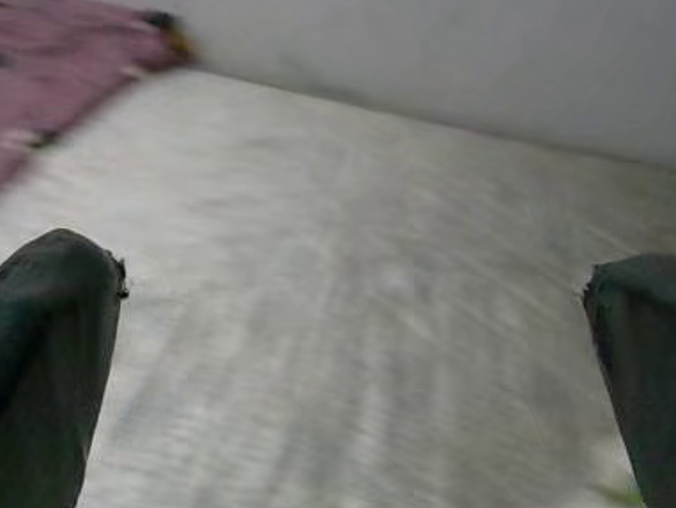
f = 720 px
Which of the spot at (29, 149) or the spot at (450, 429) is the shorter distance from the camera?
the spot at (450, 429)

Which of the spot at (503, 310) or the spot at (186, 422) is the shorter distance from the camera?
the spot at (186, 422)

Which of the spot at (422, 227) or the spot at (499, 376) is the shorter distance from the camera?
the spot at (499, 376)

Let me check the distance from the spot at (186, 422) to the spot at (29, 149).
549 mm

